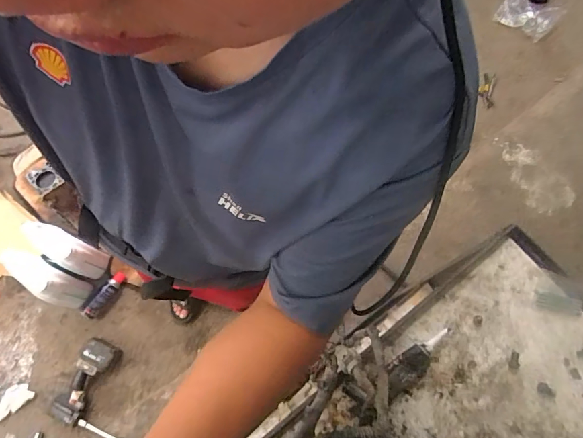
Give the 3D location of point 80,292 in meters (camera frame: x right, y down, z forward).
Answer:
(-0.756, 0.263, 1.393)

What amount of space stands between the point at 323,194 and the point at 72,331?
1.509 metres

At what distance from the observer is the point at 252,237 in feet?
1.172

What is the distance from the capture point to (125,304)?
1495 millimetres

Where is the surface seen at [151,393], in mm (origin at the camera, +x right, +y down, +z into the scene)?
(-491, 613, 1365)

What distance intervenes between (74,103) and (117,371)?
4.424 ft

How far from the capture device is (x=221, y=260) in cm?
44.6

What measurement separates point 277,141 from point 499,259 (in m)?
0.536

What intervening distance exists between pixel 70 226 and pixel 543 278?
156.1cm

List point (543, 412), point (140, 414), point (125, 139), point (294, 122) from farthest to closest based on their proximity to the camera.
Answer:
point (140, 414) > point (543, 412) > point (125, 139) > point (294, 122)

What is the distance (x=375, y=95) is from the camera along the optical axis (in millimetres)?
233

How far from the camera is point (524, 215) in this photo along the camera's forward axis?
1771 millimetres

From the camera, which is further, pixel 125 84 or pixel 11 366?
pixel 11 366

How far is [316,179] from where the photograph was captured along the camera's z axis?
270mm

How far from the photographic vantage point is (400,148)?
0.251 m

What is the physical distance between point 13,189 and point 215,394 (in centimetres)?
163.9

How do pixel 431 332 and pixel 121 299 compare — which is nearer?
pixel 431 332

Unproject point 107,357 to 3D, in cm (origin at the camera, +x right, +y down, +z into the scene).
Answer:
(-63.1, 47.4, 133.7)

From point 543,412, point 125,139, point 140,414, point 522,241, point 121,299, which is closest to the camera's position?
point 125,139

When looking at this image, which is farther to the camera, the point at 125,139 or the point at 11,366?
the point at 11,366

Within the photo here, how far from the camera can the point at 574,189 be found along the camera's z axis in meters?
1.751

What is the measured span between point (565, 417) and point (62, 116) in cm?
72.1

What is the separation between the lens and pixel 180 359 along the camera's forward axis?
141.8 cm
